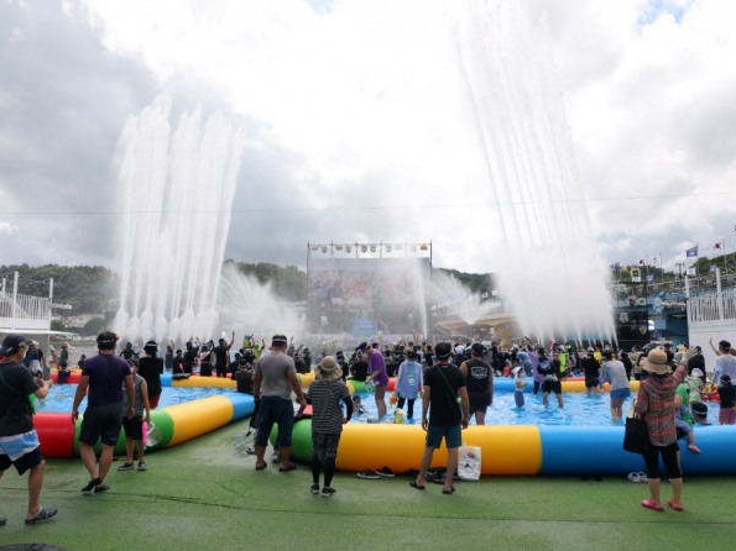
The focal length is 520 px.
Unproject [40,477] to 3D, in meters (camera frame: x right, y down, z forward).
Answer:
(-3.12, 1.93, 4.88)

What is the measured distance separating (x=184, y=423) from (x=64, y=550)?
4615 millimetres

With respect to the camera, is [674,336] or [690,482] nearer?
[690,482]

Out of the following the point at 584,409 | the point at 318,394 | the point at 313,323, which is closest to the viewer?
the point at 318,394

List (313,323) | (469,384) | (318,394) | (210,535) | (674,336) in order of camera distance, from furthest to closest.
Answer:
(313,323), (674,336), (469,384), (318,394), (210,535)

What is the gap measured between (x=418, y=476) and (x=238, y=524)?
2.37 m

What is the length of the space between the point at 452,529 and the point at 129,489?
3.71 metres

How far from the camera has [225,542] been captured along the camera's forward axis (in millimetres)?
4510

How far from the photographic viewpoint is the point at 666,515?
17.7 feet

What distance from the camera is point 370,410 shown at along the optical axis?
14108 millimetres

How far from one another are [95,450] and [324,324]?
4858cm

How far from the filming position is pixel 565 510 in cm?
558

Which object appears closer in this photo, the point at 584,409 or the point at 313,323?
the point at 584,409

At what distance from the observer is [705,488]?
6424mm

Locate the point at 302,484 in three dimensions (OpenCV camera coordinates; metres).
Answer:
(-0.81, 2.59, 6.43)

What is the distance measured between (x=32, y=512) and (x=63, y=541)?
0.74 metres

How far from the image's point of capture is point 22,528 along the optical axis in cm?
471

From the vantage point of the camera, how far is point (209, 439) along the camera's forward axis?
30.8 feet

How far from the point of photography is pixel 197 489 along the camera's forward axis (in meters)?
6.04

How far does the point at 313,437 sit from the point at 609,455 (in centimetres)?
385

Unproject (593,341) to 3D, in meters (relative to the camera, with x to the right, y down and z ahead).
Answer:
(13.41, 3.97, 31.63)

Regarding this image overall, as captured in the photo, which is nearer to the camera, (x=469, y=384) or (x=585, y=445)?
(x=585, y=445)

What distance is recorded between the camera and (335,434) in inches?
240
